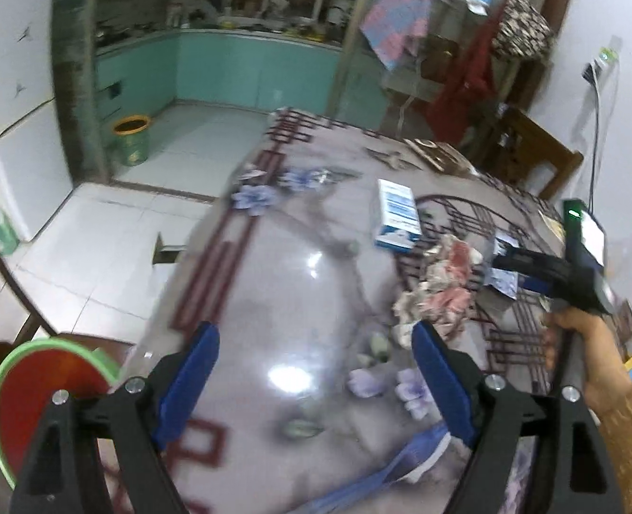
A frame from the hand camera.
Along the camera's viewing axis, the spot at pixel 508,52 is 0.63 m out.
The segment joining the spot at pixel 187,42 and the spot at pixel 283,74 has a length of 0.96 m.
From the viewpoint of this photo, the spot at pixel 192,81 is 2.16 m away.
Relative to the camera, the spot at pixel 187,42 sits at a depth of 1.87 m.
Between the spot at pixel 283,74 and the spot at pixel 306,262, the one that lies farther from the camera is the spot at pixel 283,74.
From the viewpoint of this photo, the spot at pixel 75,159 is 1.25 m away.
